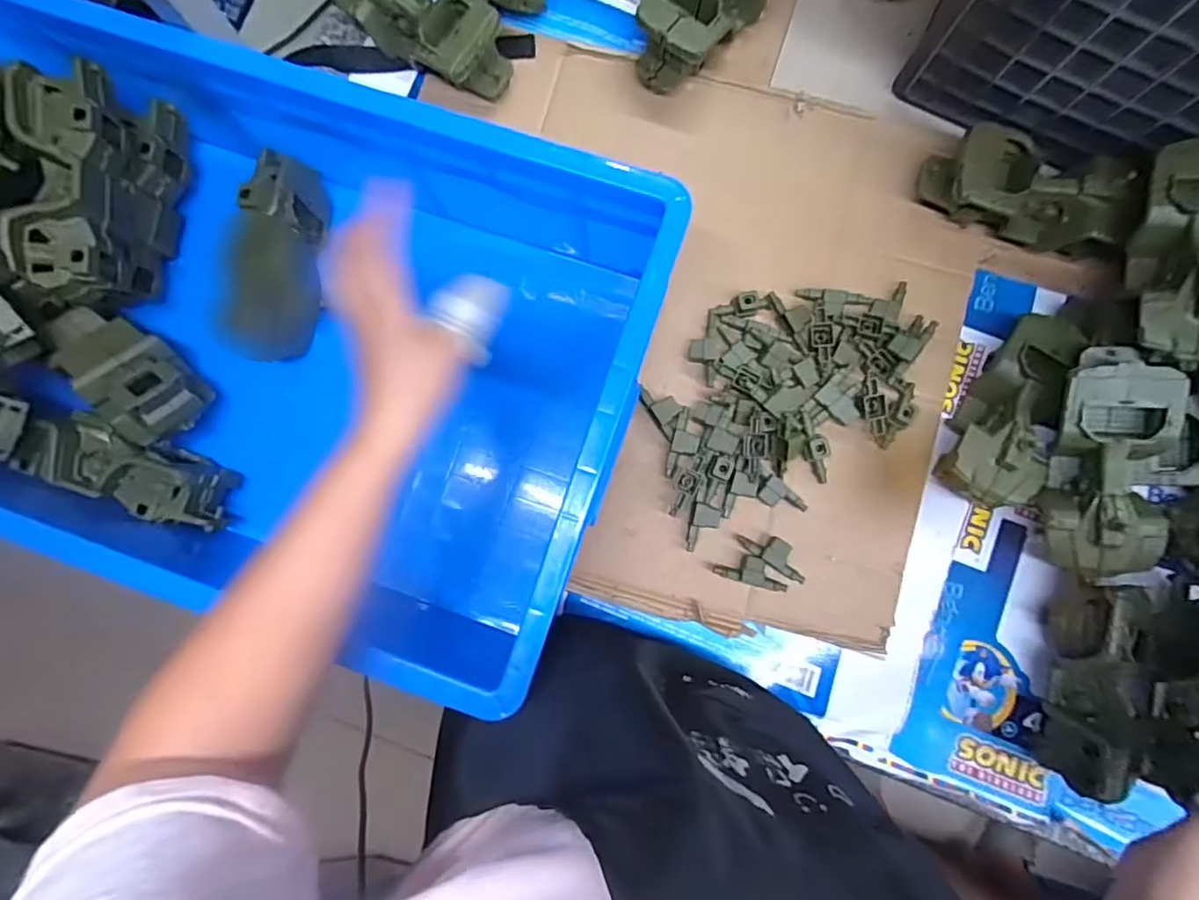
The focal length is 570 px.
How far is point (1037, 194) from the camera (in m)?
0.48
